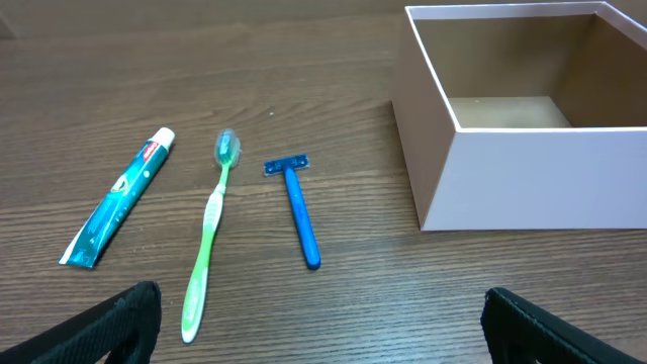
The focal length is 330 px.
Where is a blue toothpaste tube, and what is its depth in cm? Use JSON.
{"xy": [86, 247], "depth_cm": 24.5}
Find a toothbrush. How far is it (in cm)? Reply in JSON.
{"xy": [227, 142], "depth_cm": 30.7}
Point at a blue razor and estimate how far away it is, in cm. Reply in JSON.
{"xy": [286, 165], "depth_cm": 30.5}
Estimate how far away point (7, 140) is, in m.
0.352
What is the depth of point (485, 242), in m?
0.252
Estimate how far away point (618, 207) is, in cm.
23.9
